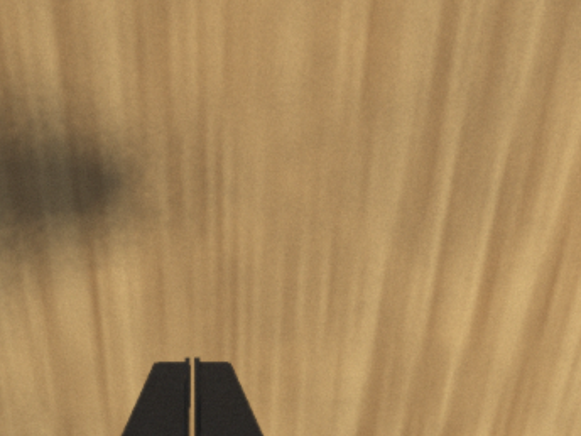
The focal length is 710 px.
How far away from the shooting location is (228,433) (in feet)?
0.32

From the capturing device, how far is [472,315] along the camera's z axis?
200 mm

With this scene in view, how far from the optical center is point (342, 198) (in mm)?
178

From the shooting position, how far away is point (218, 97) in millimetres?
161

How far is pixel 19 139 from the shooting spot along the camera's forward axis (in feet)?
0.53

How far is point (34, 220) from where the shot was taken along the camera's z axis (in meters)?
0.17

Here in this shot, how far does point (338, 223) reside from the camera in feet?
0.59
